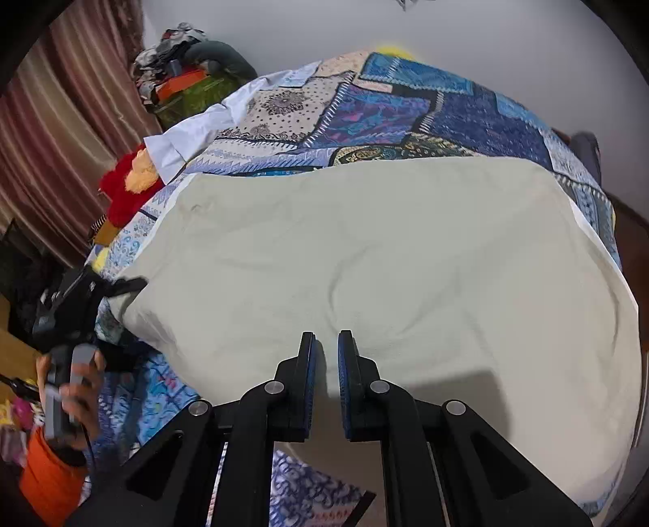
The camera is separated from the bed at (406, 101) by 38.9 cm.
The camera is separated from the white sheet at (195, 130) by 48.7 cm.
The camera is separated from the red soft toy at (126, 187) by 42.1 cm.
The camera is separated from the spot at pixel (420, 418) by 6.5 cm.
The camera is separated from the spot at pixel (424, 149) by 23.4 cm.
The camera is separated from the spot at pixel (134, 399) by 23.1 cm.
